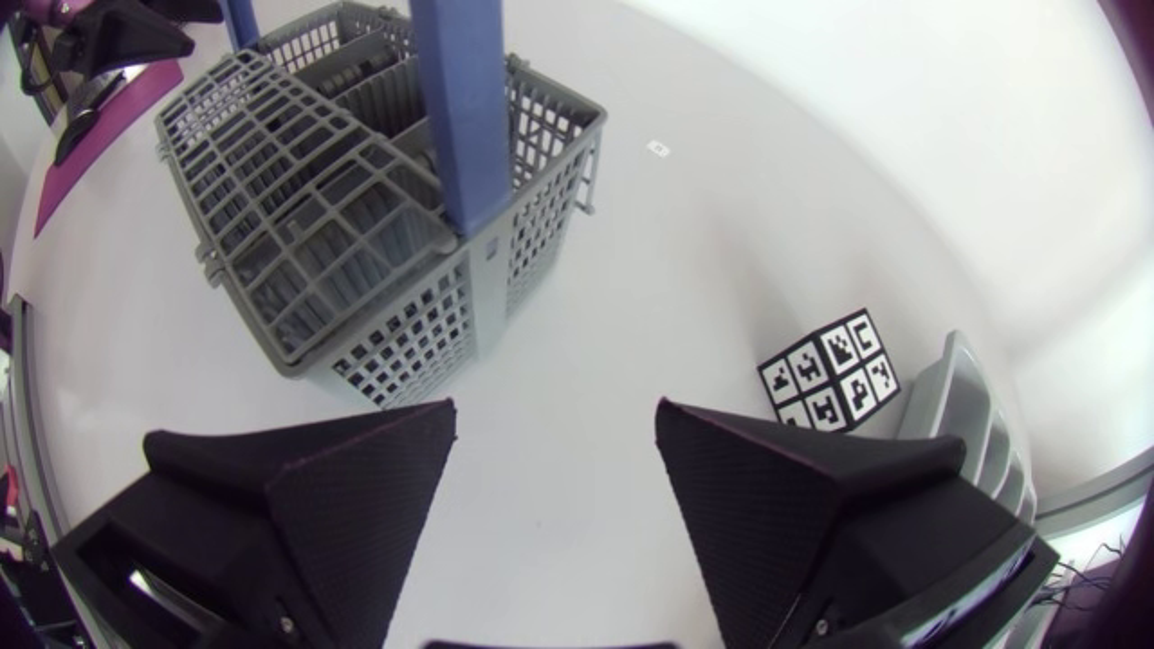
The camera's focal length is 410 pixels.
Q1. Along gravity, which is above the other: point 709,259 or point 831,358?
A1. point 831,358

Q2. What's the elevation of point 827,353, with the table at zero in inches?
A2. approximately 2.3 inches

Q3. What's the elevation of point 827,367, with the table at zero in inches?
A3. approximately 2.3 inches

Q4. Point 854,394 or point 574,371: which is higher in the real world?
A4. point 854,394

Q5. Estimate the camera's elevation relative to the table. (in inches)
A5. approximately 8.5 inches

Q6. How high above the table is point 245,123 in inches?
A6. approximately 4.6 inches

